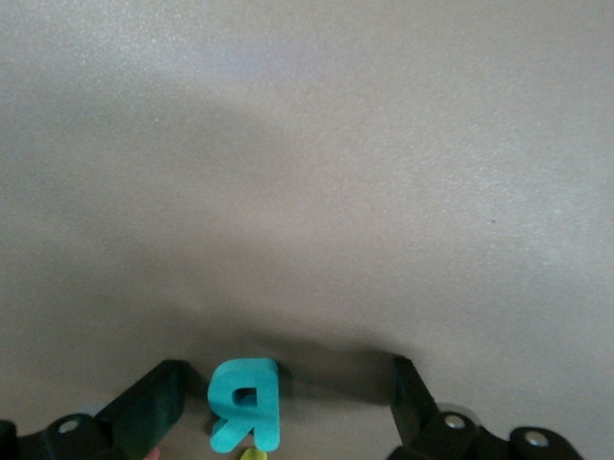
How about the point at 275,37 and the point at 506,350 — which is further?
the point at 506,350

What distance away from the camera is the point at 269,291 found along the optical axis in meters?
0.14

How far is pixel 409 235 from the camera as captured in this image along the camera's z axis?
0.436 ft

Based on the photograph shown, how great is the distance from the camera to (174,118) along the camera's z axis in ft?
0.41

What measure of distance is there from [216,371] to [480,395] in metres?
0.10

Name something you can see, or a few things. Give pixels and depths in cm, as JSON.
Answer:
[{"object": "tabletop", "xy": [308, 143], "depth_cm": 12.6}]

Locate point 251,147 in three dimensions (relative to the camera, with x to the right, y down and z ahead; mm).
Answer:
(-18, -27, 126)

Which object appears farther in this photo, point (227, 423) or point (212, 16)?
point (227, 423)

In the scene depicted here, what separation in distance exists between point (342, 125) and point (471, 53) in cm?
4.8

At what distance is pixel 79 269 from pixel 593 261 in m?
0.18

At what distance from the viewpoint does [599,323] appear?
14.2 cm

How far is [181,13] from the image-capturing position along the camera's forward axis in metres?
0.12

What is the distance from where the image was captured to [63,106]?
122mm

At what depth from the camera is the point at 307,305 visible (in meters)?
0.14

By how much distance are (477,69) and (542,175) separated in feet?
0.14

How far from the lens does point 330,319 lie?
13.8 cm

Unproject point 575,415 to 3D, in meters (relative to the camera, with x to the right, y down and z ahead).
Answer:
(0.107, 0.074, 0.149)
